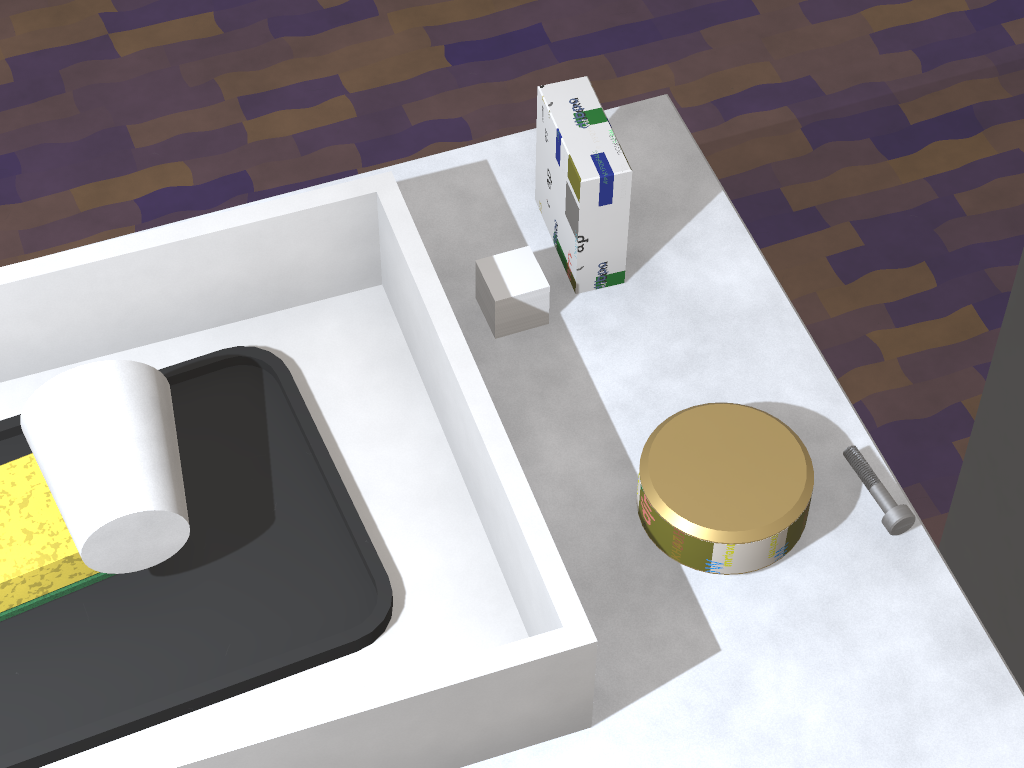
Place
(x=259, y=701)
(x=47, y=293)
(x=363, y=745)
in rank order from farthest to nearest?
(x=47, y=293) → (x=259, y=701) → (x=363, y=745)

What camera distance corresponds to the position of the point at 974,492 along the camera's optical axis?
1738 millimetres

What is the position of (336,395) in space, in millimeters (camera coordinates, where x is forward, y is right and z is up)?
(1124, -90, -6)

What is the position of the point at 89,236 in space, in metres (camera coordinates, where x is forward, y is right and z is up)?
(2.171, -0.421, 0.147)

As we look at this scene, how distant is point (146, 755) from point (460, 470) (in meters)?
0.247

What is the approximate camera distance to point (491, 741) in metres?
0.985

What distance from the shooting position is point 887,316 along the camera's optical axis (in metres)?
2.113

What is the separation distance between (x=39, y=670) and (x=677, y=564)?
0.308 metres

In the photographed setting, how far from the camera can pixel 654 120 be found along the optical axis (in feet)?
4.117

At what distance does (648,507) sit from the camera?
1054mm

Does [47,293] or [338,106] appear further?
[338,106]

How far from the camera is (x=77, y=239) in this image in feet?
7.116

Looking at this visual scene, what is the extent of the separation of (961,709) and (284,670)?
1.035ft

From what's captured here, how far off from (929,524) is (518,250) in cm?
91.3

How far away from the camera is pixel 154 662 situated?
102.0 cm

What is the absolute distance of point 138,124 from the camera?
2.270m
